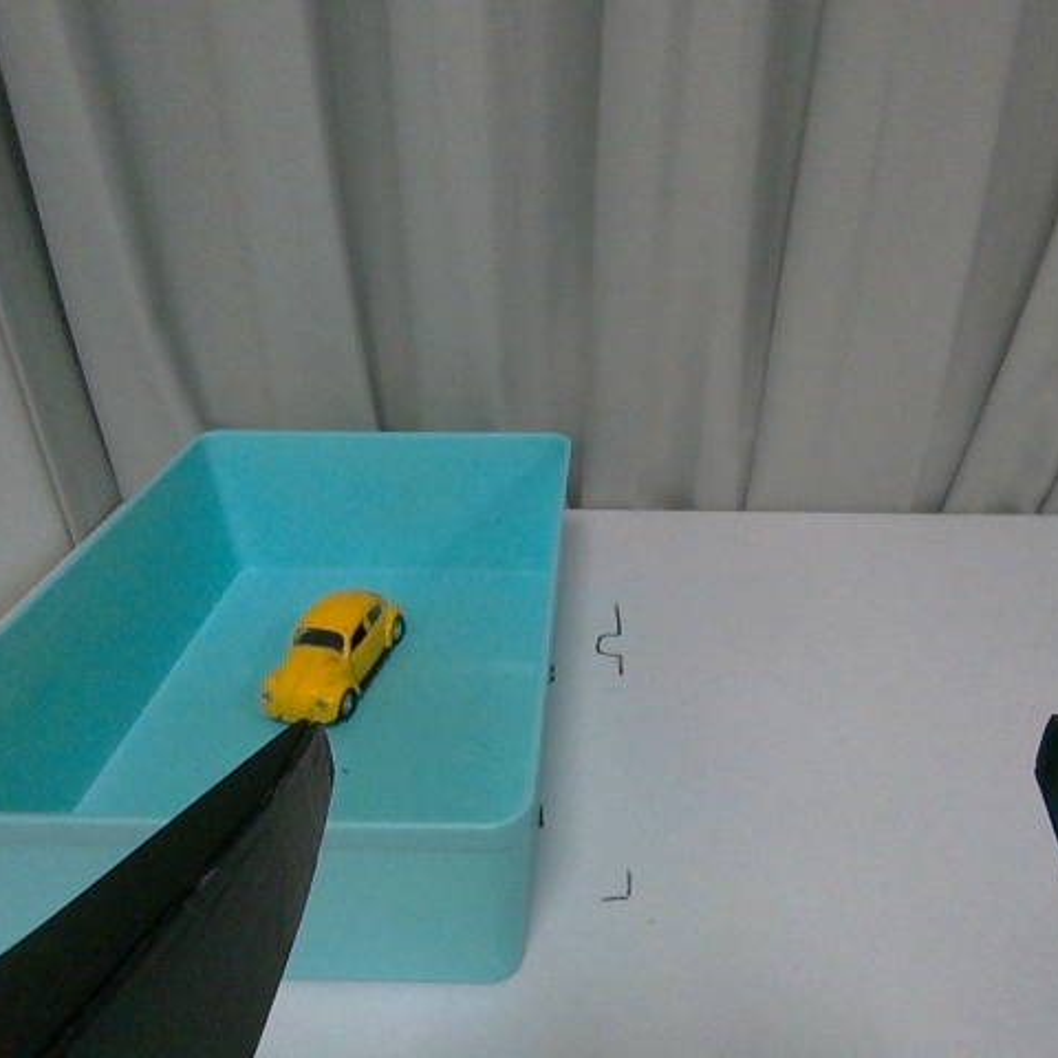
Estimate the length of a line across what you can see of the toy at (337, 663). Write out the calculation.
Actual size ≈ 4.4 cm
Edge pixels: (294, 635), (364, 680)
Size in pixels = √((364 − 294)² + (680 − 635)²) = 83 px
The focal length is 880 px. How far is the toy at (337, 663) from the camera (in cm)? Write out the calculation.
Depth = focal length × actual size / size in pixels = 880 × 4.4 / 83 = 46.7 cm
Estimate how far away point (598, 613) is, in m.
0.570
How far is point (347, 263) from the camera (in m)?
0.560
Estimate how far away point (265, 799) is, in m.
0.084
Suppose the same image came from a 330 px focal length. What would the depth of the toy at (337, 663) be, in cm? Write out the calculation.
Depth = focal length × actual size / size in pixels = 330 × 4.4 / 83 = 17.5 cm
